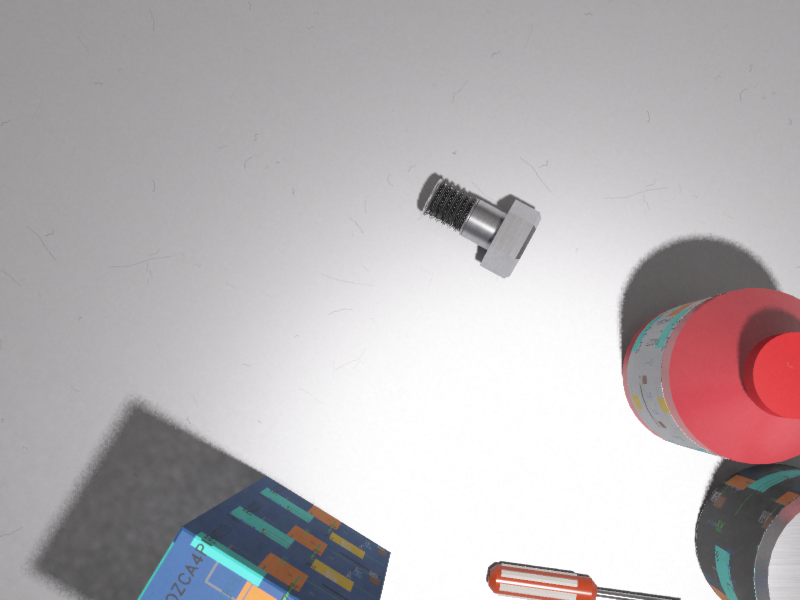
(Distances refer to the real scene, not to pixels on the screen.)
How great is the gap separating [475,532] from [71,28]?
319 mm

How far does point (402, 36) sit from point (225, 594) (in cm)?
31.2

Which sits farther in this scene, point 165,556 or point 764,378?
point 764,378

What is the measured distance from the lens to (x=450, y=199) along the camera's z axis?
556mm

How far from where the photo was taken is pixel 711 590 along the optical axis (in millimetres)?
562

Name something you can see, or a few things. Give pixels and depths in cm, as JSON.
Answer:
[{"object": "screwdriver", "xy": [549, 585], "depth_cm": 55.0}, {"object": "bolt", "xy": [486, 226], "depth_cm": 55.1}]

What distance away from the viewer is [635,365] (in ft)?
1.752

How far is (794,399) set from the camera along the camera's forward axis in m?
0.407

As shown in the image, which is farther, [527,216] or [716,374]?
[527,216]

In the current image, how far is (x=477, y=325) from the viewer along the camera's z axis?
22.56 inches

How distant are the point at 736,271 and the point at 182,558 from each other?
1.046ft

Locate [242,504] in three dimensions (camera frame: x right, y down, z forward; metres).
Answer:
(-0.062, 0.081, 0.468)

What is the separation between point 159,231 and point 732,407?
291 mm

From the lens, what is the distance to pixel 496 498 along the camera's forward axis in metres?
0.567

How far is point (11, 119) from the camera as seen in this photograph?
1.921ft

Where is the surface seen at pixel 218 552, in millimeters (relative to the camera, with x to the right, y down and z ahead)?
(-58, 80, 375)

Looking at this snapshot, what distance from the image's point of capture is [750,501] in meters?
0.501

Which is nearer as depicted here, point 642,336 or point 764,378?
point 764,378
